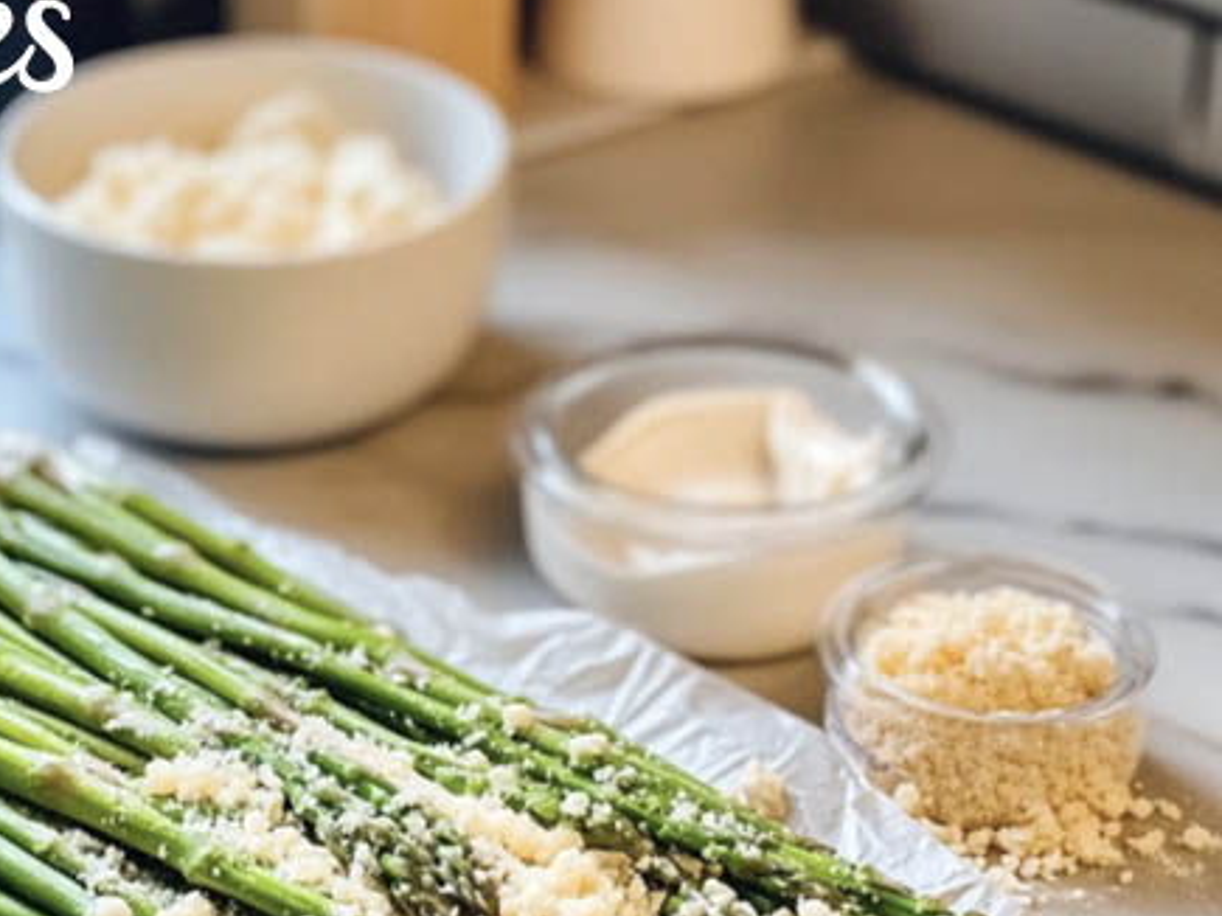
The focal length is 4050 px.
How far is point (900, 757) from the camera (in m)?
0.83
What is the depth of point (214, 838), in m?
0.78
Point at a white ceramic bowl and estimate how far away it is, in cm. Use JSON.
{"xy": [251, 307], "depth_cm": 92.9}
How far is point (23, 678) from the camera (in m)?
0.83
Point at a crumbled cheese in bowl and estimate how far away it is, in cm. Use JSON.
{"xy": [257, 189], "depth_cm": 96.7}
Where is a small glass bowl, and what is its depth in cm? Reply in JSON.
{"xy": [717, 543], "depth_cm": 88.0}
